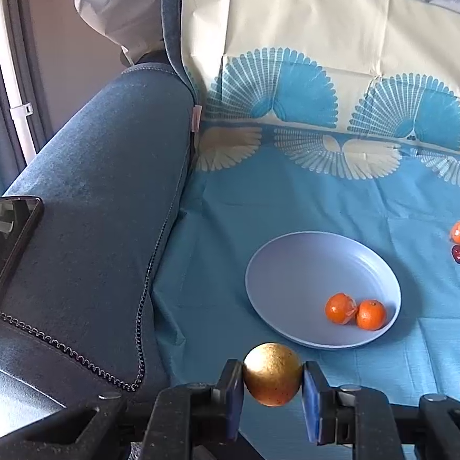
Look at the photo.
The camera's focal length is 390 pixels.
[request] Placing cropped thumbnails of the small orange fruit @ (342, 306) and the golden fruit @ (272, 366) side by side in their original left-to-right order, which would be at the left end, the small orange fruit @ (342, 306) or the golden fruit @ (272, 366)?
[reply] the golden fruit
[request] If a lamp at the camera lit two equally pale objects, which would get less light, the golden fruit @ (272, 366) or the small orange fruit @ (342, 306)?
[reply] the small orange fruit
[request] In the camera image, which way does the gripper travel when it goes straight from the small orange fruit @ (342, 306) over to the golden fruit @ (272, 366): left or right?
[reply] left
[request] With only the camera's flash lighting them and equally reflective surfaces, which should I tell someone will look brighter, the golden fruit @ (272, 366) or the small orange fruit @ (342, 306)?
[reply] the golden fruit
